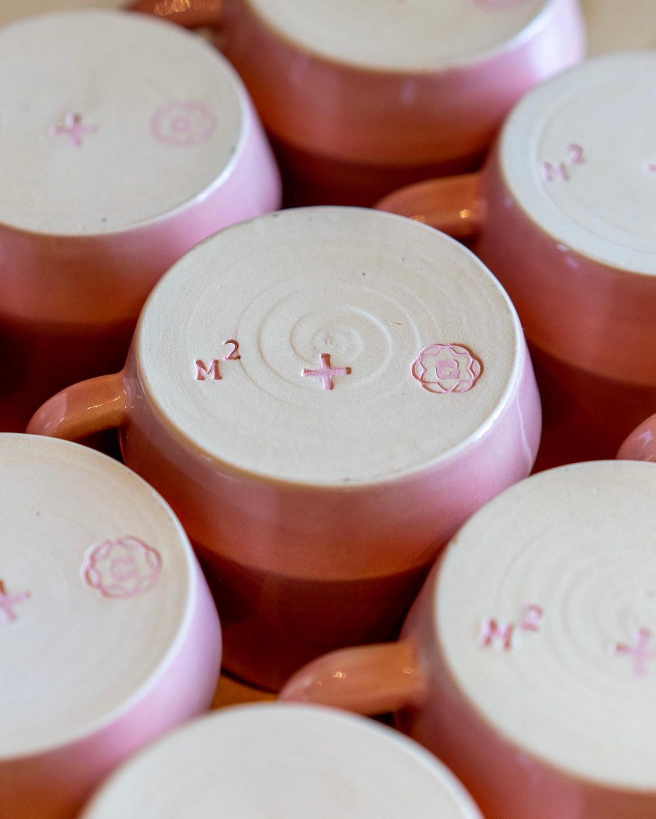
In this picture, how far from the camera is the mug handle near column 361, row 680? No need to be exact. Use a full sentence.

From where the picture was taken, the mug handle near column 361, row 680 is about 31 centimeters away.

Estimate the distance that separates the upside-down mug near column 319, row 420 and the mug handle near column 361, row 680. No need to be exact. Use a full sentence.

The estimated distance from the mug handle near column 361, row 680 to the upside-down mug near column 319, row 420 is 6 centimeters.

Need depth of the spot at column 178, row 143 from the camera. No need to be exact. Use a full sentence.

The distance between the camera and the spot at column 178, row 143 comes out to 40 centimeters.

In this picture, how far from the camera is the cream colored clay bottom near column 329, row 348? No need to be exact. Use a full sentence.

Along the camera's viewing axis, the cream colored clay bottom near column 329, row 348 is 36 centimeters out.

Depth reading at the upside-down mug near column 319, row 420? No need to be exact. Use a full sentence.

The distance between the camera and the upside-down mug near column 319, row 420 comes out to 34 centimeters.

